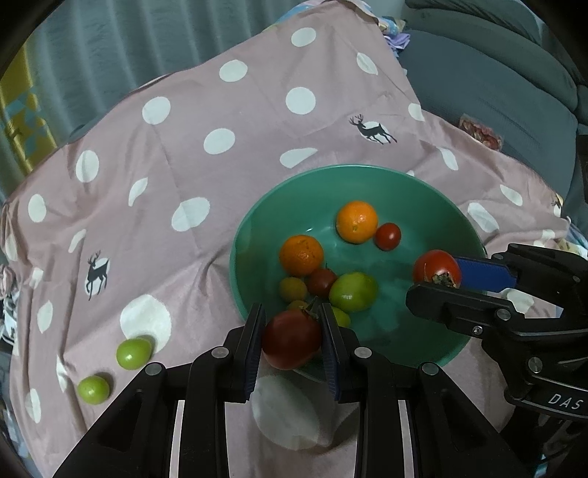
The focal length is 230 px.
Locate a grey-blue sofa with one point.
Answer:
(495, 92)

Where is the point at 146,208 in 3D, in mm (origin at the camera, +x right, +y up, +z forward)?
(-260, 77, 341)

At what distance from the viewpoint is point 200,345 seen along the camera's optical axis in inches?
7.78

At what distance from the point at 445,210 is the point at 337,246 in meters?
0.125

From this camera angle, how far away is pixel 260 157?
0.381m

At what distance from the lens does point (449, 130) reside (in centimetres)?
40.2

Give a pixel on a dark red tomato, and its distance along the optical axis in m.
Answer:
[292,340], 0.095 m

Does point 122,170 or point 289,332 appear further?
point 122,170

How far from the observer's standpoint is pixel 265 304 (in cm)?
19.3

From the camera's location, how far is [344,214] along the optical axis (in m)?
0.231

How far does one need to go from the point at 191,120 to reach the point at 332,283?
1.479ft

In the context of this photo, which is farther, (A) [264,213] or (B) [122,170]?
(B) [122,170]

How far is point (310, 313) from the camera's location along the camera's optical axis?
109 millimetres

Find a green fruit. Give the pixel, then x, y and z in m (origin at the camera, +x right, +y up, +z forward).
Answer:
(352,297), at (0.050, -0.038, 0.180)

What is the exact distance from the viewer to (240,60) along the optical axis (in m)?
0.388

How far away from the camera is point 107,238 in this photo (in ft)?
1.048

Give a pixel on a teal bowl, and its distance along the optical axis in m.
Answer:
(257,221), 0.200 m

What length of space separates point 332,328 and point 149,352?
206 millimetres

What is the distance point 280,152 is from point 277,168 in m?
0.053

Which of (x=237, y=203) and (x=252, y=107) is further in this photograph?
(x=252, y=107)

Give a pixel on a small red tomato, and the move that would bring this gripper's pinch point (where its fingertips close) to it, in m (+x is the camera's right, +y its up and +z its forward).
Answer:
[386, 236], offset (0.102, 0.051, 0.098)

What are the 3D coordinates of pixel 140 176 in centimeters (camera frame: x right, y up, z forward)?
(-32.1, 15.9, 38.5)
